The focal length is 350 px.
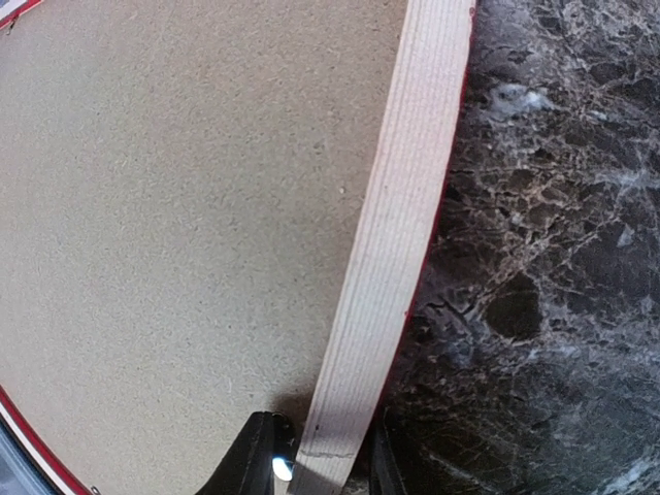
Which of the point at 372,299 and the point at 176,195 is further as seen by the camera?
the point at 176,195

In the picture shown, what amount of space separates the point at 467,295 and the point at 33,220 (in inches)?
7.83

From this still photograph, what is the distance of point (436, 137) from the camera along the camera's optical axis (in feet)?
0.245

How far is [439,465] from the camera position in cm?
9.0

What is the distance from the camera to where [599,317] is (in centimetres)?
7.3

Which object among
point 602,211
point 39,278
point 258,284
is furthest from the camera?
point 39,278

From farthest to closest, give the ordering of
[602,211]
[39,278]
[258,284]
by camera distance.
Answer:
1. [39,278]
2. [258,284]
3. [602,211]

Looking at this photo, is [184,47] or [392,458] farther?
[184,47]

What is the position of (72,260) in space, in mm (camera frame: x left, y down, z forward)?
(110, 5, 130)

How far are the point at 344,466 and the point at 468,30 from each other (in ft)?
0.393

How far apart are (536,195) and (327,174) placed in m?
0.055

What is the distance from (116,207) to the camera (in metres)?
0.118

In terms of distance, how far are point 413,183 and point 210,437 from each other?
0.363 ft

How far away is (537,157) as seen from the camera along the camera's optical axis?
0.077 meters

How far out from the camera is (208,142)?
10.3 centimetres

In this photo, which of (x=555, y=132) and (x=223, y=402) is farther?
(x=223, y=402)

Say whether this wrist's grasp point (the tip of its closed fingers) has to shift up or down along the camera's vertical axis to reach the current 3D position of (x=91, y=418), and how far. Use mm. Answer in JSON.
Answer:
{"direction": "down", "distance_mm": 35}

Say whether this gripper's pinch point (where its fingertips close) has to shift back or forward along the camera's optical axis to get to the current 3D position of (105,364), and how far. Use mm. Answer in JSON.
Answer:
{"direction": "forward", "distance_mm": 35}

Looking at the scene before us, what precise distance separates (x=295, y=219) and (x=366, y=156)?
1.00 inches

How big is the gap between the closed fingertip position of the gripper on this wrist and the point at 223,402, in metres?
0.037

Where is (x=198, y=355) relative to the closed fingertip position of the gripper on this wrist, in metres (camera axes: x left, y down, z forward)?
(0.041, -0.016, 0.016)

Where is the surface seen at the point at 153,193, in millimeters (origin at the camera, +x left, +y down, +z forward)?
(57, -19, 111)

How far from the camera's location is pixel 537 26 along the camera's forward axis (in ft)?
0.237

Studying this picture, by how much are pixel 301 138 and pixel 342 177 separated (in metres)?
0.016

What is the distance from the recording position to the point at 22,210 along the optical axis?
14.8 centimetres

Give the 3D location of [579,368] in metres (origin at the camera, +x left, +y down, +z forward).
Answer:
(-0.071, 0.033, 0.075)

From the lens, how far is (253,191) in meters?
0.099
